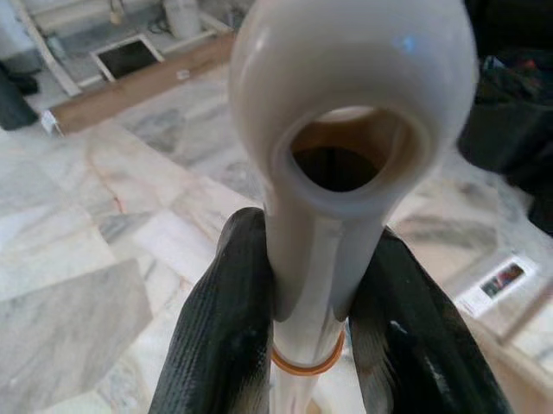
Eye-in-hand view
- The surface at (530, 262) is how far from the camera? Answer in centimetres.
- 90.5cm
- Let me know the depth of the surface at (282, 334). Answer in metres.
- 0.092m
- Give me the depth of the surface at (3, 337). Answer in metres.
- 0.866m
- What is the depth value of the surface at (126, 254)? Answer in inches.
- 38.9in
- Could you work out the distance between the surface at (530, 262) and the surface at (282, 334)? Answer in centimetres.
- 104.0cm
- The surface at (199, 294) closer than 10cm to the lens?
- yes
